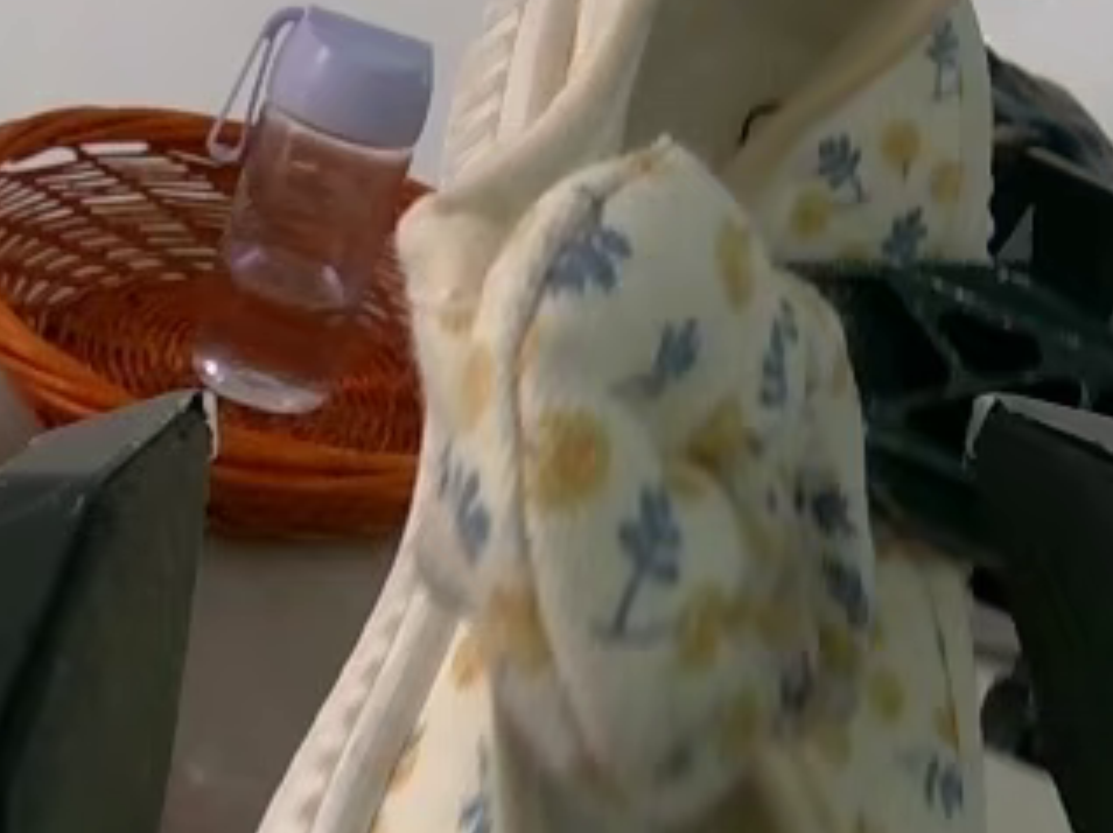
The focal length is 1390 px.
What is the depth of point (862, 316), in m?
0.134
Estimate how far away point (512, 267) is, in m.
0.088
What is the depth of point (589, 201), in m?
0.089
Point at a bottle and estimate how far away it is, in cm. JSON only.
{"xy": [337, 89], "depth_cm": 50.7}
